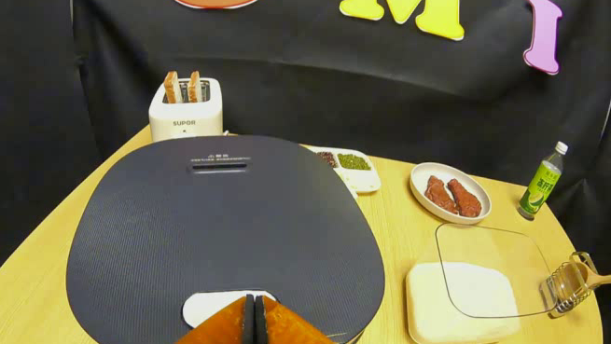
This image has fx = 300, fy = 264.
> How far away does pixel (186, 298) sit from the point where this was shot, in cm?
Roughly 13.0 cm from the viewpoint.
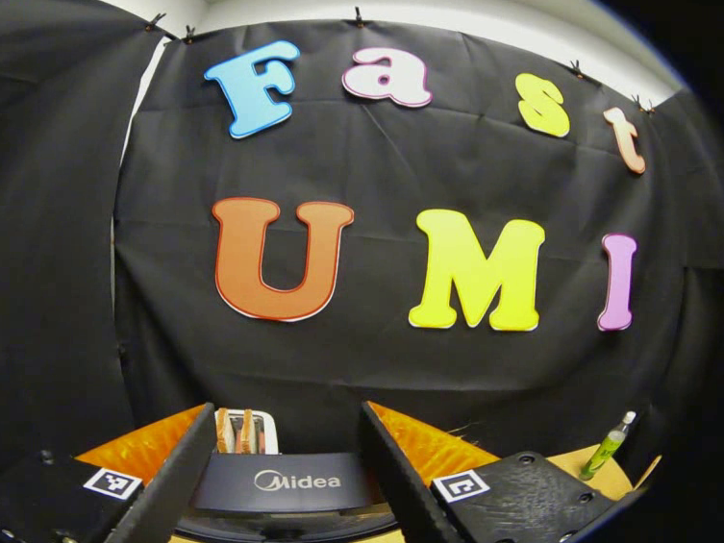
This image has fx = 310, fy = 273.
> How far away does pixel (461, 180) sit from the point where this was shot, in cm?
Roughly 62.8 cm from the viewpoint.
